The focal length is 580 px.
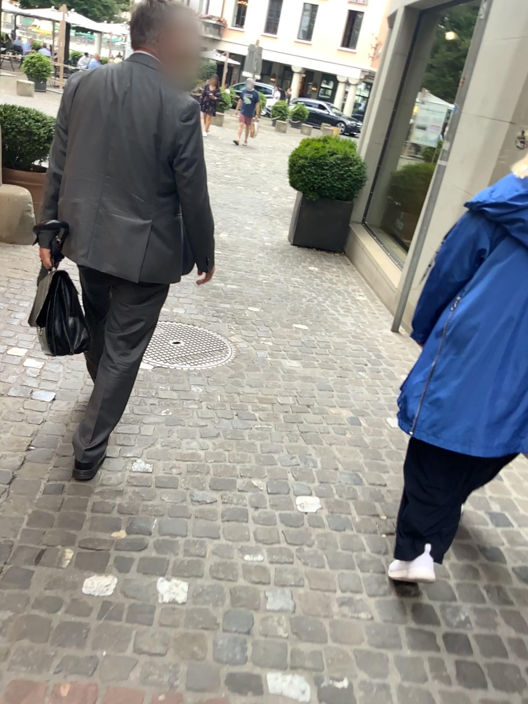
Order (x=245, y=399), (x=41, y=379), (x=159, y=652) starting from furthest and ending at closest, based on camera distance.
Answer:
(x=245, y=399)
(x=41, y=379)
(x=159, y=652)

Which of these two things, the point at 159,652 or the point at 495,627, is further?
the point at 495,627

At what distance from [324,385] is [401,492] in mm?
1416

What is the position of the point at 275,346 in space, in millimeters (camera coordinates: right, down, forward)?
(76, 14, 3705)

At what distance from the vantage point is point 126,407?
270 centimetres

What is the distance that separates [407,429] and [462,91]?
3025mm

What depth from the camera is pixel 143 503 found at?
6.88 ft

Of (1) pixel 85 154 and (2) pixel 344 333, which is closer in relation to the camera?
(1) pixel 85 154

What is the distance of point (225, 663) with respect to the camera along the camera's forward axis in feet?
5.09

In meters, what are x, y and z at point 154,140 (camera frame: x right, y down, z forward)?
(-0.35, -0.65, 1.87)

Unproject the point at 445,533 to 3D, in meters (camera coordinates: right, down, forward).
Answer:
(0.57, 0.59, 1.81)

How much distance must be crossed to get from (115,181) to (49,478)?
109 centimetres

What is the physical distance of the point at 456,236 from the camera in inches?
69.1

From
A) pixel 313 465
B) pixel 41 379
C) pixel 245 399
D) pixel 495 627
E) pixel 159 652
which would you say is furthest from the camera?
pixel 245 399

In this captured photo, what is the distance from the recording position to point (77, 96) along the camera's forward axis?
1.88 meters

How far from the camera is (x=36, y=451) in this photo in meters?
2.28

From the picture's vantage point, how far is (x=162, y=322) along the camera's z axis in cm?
382

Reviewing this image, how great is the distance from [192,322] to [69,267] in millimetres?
1886

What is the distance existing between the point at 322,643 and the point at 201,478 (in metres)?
0.83

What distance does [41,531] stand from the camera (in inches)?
74.4

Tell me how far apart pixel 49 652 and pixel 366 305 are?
3.82m

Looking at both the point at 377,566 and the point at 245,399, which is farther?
the point at 245,399

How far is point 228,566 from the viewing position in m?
1.87
